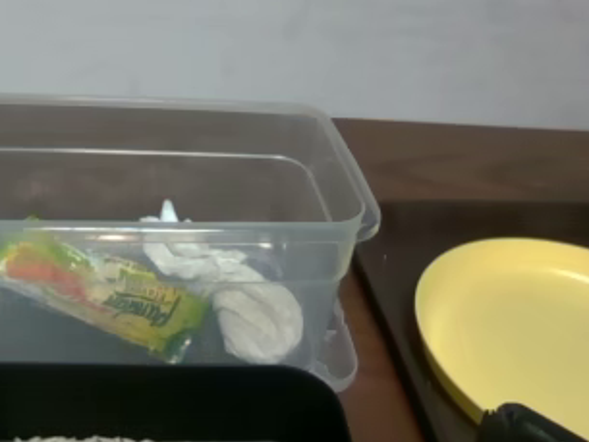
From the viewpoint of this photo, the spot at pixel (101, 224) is 0.248m away.
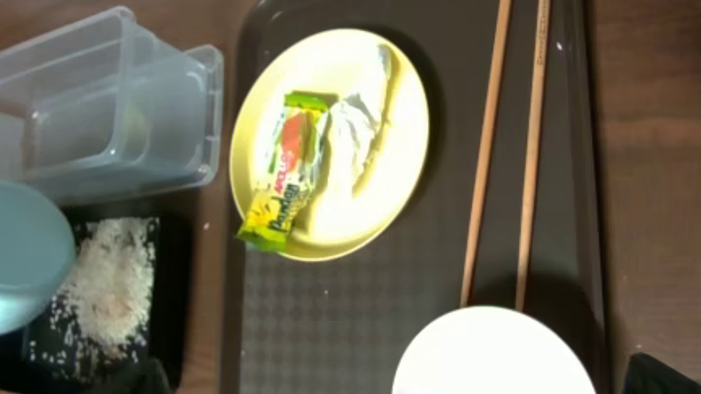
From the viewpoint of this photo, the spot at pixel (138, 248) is 0.528m away.
